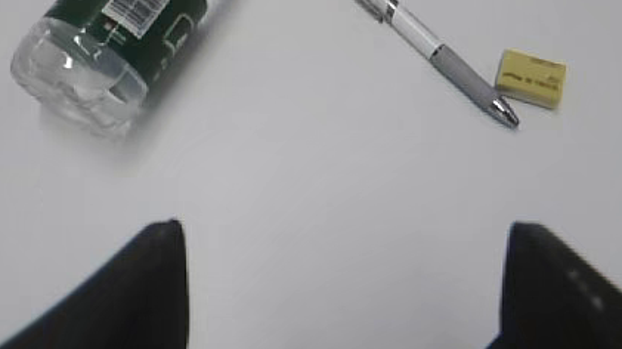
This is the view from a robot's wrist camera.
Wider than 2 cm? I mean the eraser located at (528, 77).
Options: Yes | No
Yes
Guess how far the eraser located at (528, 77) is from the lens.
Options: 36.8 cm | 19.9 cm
36.8 cm
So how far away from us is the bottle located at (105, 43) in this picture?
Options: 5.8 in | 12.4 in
12.4 in
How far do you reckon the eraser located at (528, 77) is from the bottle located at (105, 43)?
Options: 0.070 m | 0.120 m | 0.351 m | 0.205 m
0.205 m
